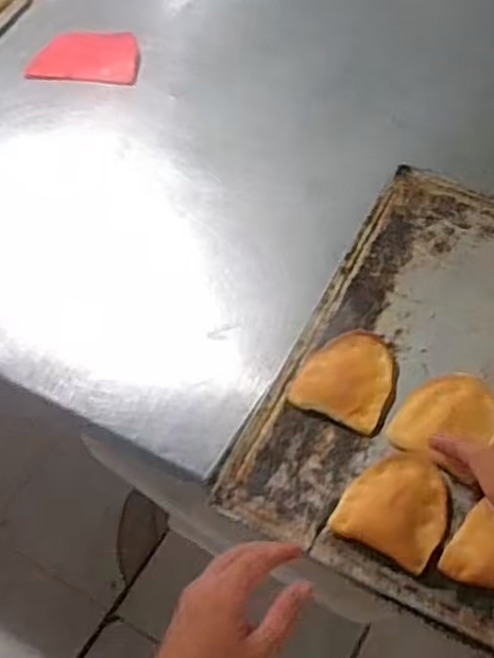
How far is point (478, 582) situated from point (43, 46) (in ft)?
2.899

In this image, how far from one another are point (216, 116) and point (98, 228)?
0.735 feet

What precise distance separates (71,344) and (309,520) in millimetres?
323

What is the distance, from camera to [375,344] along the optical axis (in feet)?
2.300

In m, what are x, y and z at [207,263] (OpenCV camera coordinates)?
(-0.041, -0.075, 0.806)

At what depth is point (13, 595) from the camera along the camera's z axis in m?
1.455

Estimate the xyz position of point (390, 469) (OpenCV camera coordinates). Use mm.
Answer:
(135, 131, 629)

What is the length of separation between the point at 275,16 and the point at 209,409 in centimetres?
61.6

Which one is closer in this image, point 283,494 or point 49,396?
point 283,494

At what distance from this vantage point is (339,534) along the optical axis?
2.020ft

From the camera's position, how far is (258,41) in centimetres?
98.5

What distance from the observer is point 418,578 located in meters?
0.590

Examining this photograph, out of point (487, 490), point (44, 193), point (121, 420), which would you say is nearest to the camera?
point (487, 490)

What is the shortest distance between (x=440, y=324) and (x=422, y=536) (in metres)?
0.229

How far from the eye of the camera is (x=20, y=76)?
988 millimetres

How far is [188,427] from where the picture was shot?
0.718 m

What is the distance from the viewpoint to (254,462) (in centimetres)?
67.4

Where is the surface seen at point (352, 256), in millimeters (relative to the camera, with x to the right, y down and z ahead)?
(120, -81, 764)

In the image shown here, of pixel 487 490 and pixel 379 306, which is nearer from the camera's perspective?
pixel 487 490

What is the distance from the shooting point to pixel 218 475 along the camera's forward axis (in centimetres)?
67.5

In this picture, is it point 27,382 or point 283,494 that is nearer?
point 283,494

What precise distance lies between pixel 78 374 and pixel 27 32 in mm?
548

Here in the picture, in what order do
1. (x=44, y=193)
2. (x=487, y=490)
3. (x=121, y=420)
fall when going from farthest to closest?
(x=44, y=193)
(x=121, y=420)
(x=487, y=490)
